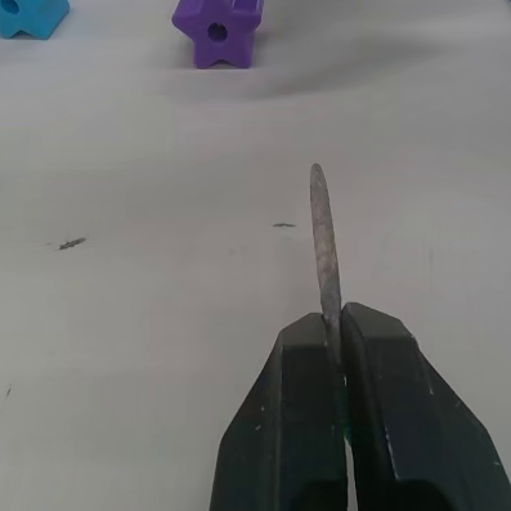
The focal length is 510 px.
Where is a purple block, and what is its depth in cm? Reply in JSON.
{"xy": [219, 17], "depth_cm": 18.4}
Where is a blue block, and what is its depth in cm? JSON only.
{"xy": [27, 3], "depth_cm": 21.0}
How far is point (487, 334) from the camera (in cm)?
12.5
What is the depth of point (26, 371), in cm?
12.3
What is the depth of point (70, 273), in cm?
14.2
